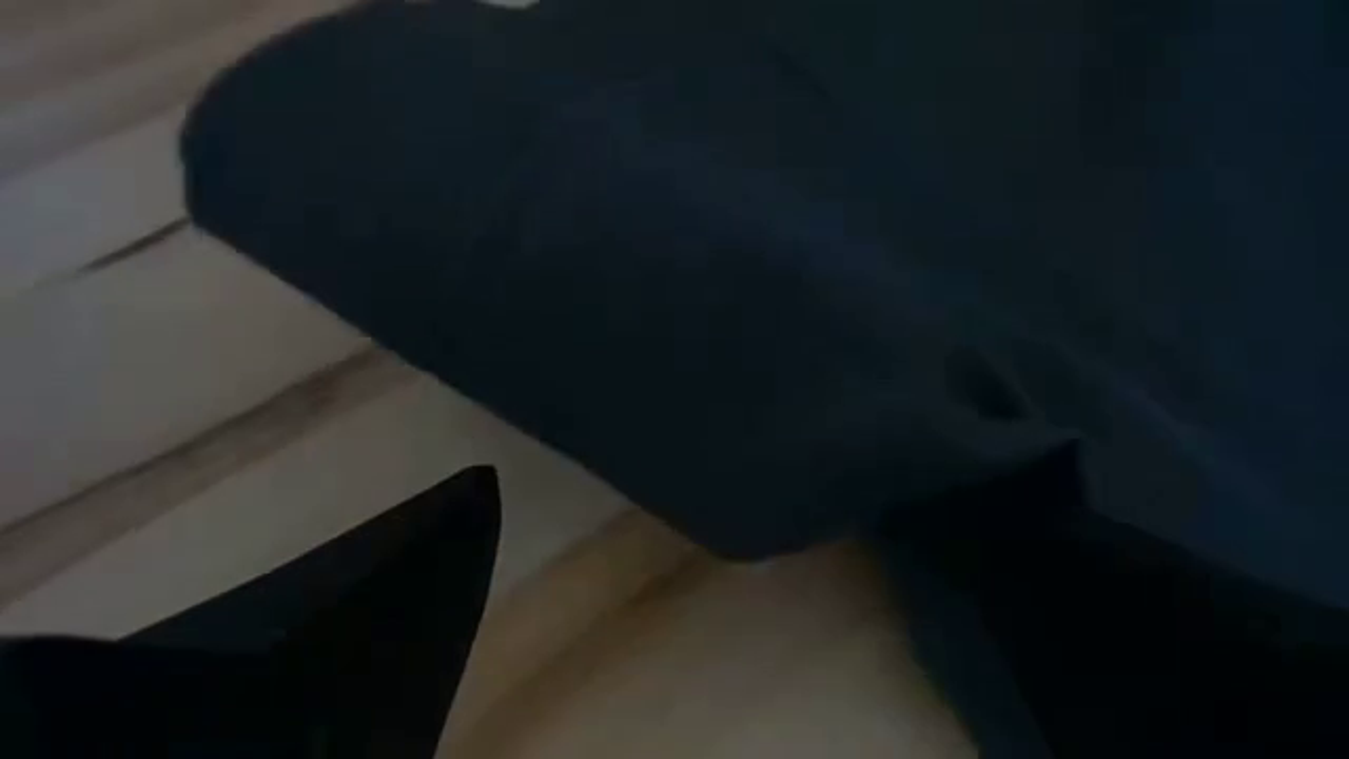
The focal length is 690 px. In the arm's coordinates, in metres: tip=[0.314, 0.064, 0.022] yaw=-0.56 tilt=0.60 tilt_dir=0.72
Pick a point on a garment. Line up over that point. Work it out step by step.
Garment: pixel (939, 266)
Where the gripper would land: (706, 513)
Gap right in the picture ≈ 0.056 m
Gap up in the picture ≈ 0.056 m
Picture right, in the arm's axes = (cos(yaw), sin(yaw)) = (cos(-0.56), sin(-0.56)) = (0.847, -0.531)
Picture up, in the arm's axes = (-sin(yaw), cos(yaw)) = (0.531, 0.847)
Move = gap right · picture right + gap up · picture up = 0.056 · (0.847, -0.531) + 0.056 · (0.531, 0.847) = (0.077, 0.018) m
Target = tip + move = (0.314, 0.064) + (0.077, 0.018) = (0.391, 0.082) m
Length of the move = √(0.077² + 0.018²) = 0.079 m
Lined up to begin with (within 0.02 m)? 0.079 ≥ 0.02, so no
